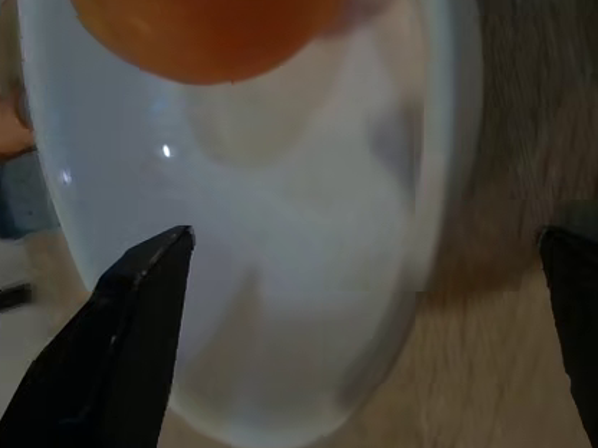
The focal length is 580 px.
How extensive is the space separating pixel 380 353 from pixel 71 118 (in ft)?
0.405

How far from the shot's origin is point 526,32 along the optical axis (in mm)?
99

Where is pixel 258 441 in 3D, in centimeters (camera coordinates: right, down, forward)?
(-0.9, 5.1, 13.9)

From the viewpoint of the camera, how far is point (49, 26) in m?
0.170

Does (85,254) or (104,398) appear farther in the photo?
(85,254)

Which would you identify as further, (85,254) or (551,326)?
(85,254)

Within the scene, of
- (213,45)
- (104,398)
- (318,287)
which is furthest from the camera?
(318,287)

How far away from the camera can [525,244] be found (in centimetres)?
11.1

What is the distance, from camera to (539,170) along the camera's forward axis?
0.105 m

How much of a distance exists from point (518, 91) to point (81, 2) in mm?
83

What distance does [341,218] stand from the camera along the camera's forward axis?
5.59 inches

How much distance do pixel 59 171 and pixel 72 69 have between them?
0.103ft

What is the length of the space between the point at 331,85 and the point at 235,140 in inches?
1.62

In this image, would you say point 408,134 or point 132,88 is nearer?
point 408,134

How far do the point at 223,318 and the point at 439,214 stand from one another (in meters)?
0.091

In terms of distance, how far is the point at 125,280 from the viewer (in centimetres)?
9.1

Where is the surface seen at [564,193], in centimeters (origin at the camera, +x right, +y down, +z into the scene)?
(4.9, -0.6, 10.4)

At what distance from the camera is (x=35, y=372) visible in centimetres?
7.6

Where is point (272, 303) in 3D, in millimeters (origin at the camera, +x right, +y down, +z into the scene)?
(-7, 21, 155)

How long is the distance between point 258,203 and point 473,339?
6.9cm

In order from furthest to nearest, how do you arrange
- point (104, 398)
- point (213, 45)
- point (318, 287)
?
1. point (318, 287)
2. point (213, 45)
3. point (104, 398)

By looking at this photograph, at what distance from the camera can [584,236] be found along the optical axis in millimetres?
103

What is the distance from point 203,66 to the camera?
0.362 feet
